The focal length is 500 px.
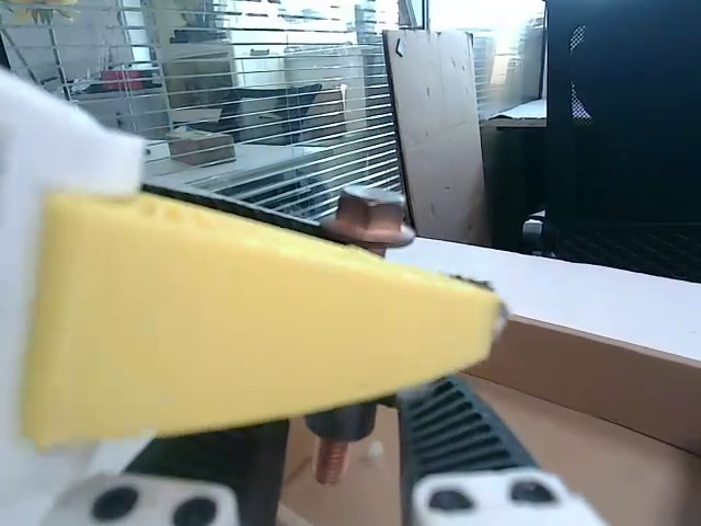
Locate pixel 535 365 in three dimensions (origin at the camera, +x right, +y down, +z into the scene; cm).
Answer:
(10.2, 5.8, 26.7)

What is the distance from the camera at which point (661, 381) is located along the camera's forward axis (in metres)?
0.229

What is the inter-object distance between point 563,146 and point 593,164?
0.145 feet

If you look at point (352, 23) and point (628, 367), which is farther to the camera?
point (352, 23)

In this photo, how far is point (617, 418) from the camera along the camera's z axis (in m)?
0.243

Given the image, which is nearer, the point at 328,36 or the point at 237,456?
the point at 237,456

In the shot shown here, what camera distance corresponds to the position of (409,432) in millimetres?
91

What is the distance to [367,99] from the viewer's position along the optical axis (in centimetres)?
120.6

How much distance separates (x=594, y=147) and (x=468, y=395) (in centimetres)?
63.6

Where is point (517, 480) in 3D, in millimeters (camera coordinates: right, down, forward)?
(27, 35, 78)

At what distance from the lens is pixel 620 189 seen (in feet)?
2.075

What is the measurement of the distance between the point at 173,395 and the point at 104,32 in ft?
2.820

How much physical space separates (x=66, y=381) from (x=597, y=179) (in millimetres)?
699

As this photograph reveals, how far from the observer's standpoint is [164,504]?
7.1cm

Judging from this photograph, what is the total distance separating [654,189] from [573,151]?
106 millimetres

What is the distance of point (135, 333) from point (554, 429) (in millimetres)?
233

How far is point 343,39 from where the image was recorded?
113.1 cm

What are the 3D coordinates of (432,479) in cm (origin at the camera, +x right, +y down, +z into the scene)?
(1.4, 3.5, 7.8)

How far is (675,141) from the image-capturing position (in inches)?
22.96

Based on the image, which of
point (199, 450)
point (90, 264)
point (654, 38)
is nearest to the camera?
point (90, 264)

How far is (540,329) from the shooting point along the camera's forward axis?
264 millimetres

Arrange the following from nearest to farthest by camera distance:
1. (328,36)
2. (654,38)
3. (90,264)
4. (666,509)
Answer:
(90,264)
(666,509)
(654,38)
(328,36)

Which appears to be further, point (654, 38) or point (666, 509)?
point (654, 38)
